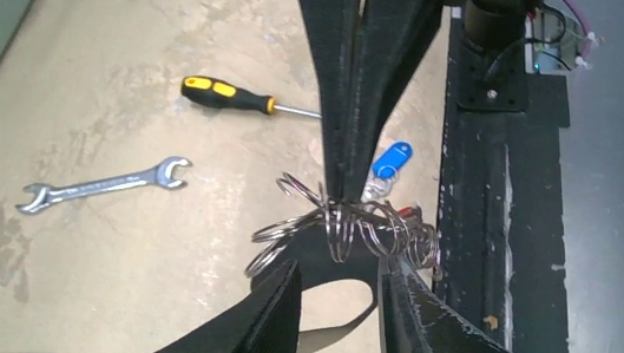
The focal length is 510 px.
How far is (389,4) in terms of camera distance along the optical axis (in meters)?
0.130

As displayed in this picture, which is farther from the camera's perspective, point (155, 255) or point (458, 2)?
point (155, 255)

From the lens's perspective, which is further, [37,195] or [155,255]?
[37,195]

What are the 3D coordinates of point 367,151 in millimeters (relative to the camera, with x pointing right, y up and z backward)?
(17, 8, -155)

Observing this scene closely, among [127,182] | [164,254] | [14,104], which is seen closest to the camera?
[164,254]

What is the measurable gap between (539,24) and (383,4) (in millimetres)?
479

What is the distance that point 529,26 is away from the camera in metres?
0.532

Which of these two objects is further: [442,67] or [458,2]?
[442,67]

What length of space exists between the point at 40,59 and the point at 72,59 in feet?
0.130

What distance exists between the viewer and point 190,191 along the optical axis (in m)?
0.516

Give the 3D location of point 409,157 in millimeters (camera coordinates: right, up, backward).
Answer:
(98, 19, -494)

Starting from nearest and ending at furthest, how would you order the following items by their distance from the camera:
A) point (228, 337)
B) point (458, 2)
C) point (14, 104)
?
point (228, 337) < point (458, 2) < point (14, 104)

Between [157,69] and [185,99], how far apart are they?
6.0 centimetres

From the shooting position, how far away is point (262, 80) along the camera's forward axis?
569mm

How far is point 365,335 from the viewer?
42.3cm

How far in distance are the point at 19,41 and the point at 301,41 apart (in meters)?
0.346

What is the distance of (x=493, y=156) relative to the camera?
18.71 inches

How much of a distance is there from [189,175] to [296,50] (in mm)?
185

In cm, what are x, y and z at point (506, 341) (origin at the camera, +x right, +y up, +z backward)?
(15.8, -13.4, -39.4)

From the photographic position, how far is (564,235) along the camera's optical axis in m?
0.425

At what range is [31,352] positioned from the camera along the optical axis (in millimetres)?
467

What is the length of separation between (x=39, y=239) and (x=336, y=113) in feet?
1.518

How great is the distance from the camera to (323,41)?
0.140 metres
